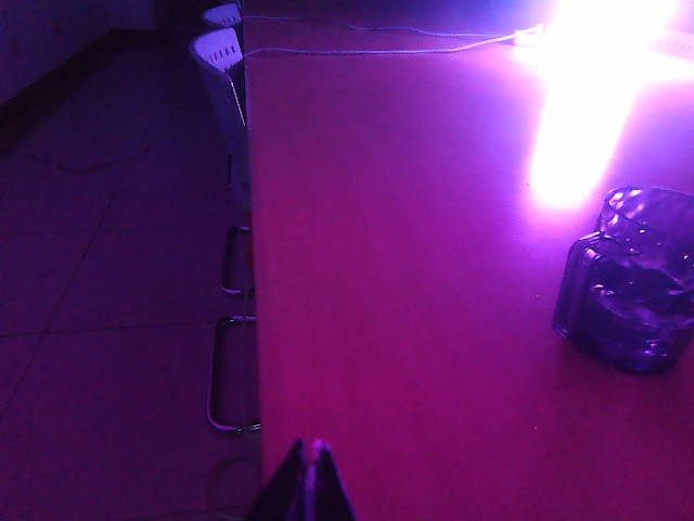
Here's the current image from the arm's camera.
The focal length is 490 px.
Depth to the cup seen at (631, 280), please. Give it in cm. 29
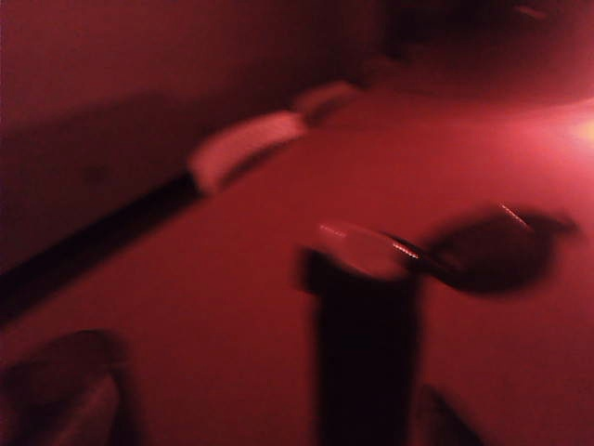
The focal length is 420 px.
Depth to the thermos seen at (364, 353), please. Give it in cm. 23
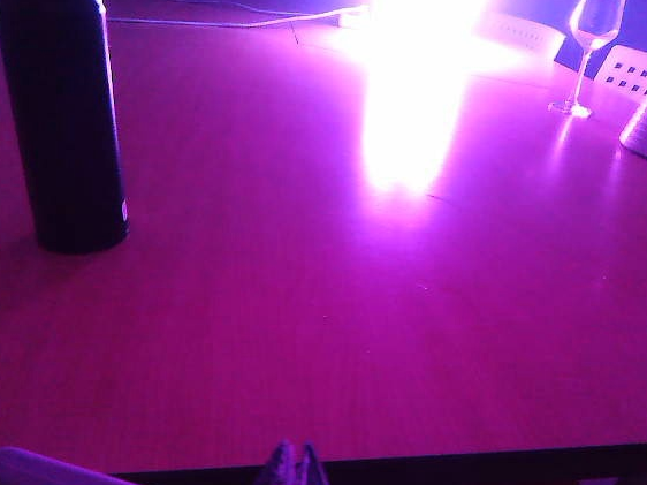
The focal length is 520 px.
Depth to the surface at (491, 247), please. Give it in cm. 47
